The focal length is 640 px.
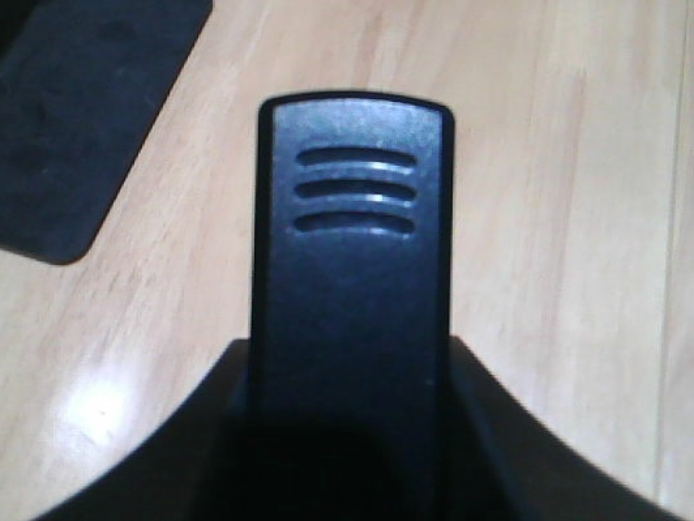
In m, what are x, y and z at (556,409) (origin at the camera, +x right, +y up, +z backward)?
(0.086, -0.061, -0.274)

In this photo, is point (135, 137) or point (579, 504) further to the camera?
point (135, 137)

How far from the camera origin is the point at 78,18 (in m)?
0.355

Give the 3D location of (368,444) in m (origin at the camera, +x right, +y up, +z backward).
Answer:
(0.003, -0.025, -0.091)

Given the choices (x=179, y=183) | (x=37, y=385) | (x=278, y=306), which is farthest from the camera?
(x=179, y=183)

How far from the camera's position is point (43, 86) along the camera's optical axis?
0.336m

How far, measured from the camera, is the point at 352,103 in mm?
102

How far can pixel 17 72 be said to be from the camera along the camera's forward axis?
0.340 metres

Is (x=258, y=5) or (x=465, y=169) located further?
(x=258, y=5)

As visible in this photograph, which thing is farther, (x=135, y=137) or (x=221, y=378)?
(x=135, y=137)

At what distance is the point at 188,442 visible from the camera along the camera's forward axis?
0.263 feet

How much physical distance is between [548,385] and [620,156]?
4.89 inches

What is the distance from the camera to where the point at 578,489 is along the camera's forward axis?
0.072 metres

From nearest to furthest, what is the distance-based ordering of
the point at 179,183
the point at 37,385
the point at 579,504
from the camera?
the point at 579,504 → the point at 37,385 → the point at 179,183

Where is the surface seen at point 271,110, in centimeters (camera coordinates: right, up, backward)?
(-1.2, 2.4, -10.2)

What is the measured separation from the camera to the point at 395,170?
101 mm

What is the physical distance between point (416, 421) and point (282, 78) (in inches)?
11.13

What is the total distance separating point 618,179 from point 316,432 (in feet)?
0.898

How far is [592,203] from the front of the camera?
310 millimetres

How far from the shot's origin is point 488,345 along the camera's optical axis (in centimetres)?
28.3

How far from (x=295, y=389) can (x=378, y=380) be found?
1.2 centimetres

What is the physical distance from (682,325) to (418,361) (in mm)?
236

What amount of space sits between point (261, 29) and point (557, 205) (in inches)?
7.39
